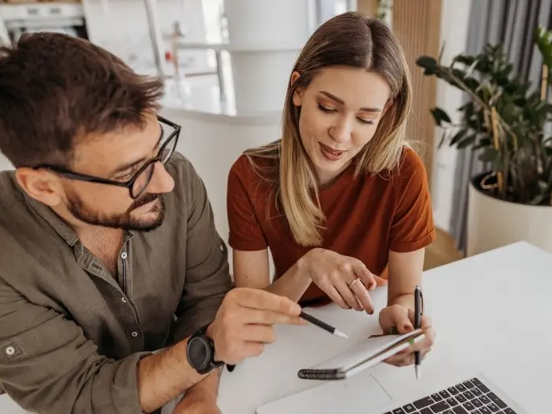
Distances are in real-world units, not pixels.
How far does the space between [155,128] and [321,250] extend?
0.43 meters

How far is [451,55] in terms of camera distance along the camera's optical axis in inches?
95.7

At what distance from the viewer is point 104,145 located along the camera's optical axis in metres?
0.74

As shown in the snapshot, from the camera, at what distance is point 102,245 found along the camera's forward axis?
0.92 meters

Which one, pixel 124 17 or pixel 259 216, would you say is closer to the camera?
pixel 259 216

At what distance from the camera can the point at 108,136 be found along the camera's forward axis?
74cm

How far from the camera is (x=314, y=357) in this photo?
2.93 ft

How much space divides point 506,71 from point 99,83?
1462mm

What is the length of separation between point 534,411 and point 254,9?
166 centimetres

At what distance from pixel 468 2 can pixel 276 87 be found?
1.14 m

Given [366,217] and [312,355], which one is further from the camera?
[366,217]

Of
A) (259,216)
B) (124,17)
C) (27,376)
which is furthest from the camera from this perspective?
(124,17)

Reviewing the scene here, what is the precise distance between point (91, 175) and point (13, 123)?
0.14 m

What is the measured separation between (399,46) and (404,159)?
272 millimetres

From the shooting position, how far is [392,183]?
3.63 feet

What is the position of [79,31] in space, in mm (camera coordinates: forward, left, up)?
(2546, 1133, 1011)

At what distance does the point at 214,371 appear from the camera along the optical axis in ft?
2.78

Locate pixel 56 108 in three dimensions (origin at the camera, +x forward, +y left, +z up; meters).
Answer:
(0.69, 0.35, 0.15)

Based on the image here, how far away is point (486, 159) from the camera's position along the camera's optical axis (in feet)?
5.16

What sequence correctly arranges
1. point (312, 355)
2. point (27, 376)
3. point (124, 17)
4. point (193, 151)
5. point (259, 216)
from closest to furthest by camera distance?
point (27, 376) → point (312, 355) → point (259, 216) → point (193, 151) → point (124, 17)

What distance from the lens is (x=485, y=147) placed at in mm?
1666

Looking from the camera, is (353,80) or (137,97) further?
(353,80)

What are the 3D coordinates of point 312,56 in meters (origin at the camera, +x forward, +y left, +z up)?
(0.97, -0.08, 0.33)
